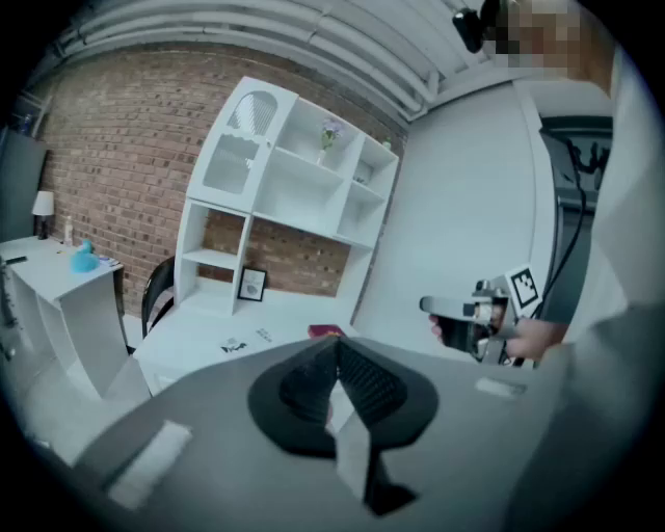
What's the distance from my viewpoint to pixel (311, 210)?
38.5 inches
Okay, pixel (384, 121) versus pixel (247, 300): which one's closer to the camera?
Pixel (247, 300)
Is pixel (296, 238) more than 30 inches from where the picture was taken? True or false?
True
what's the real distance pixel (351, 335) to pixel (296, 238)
28.1 inches
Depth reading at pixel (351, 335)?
34.2 inches
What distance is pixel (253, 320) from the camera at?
27.8 inches
